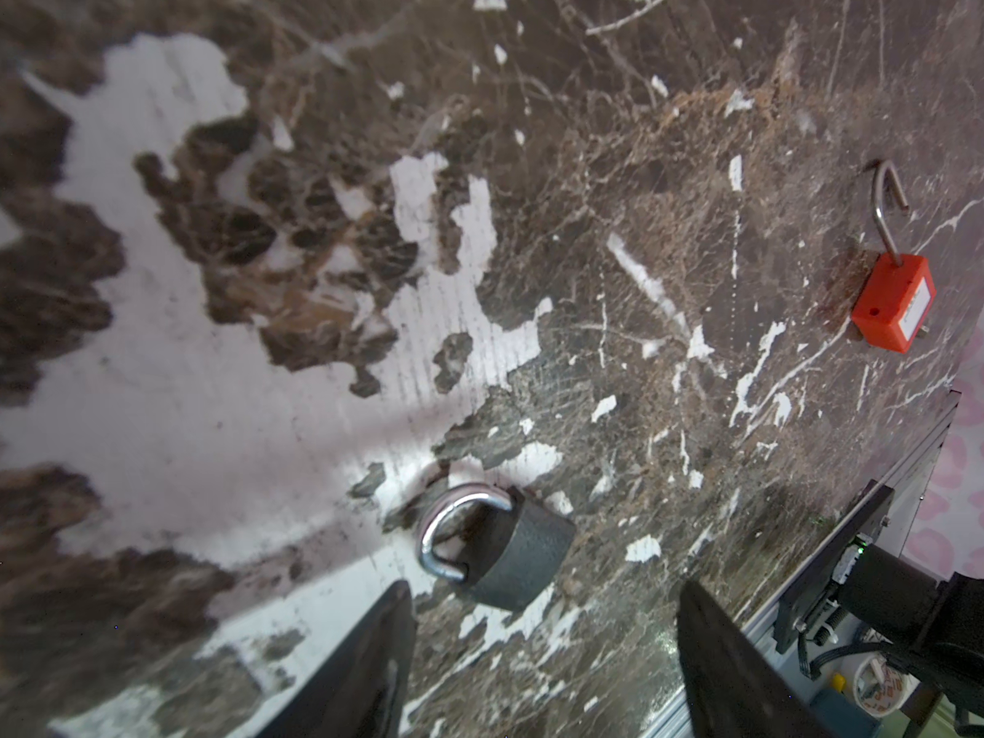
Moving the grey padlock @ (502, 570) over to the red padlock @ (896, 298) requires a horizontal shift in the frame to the right.
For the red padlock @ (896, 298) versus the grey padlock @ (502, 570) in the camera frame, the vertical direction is up.
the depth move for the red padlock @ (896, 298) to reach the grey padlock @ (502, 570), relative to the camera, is closer
